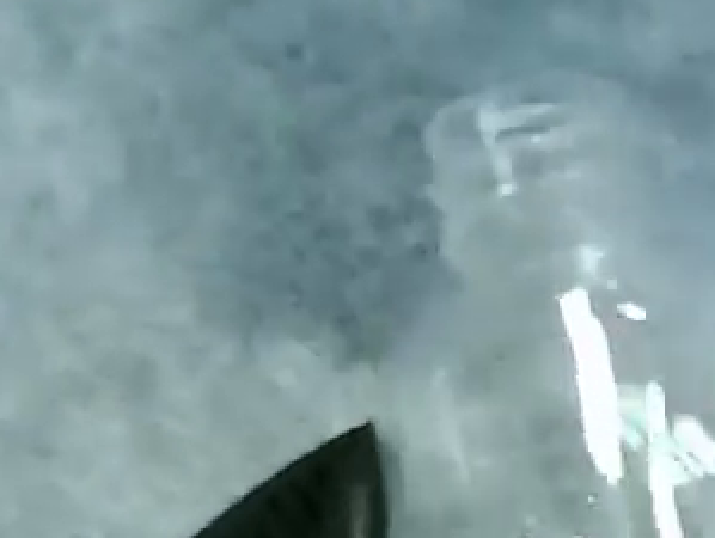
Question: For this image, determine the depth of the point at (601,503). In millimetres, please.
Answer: That's 130 millimetres.

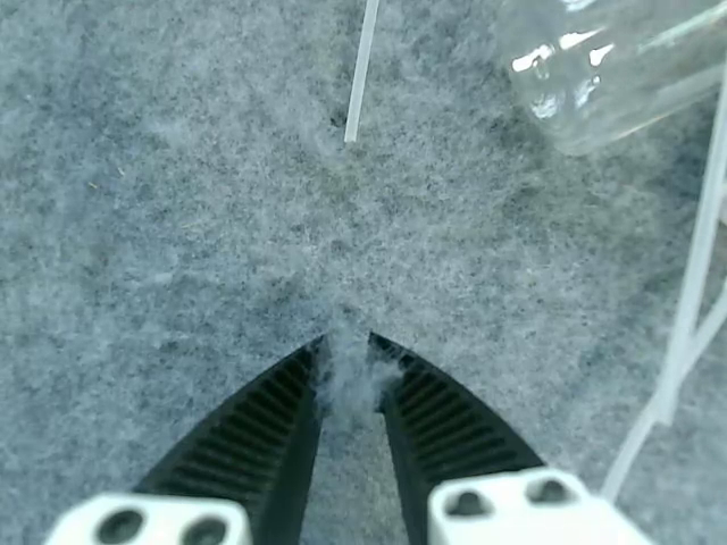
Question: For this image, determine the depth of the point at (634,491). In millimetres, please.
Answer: That's 121 millimetres.

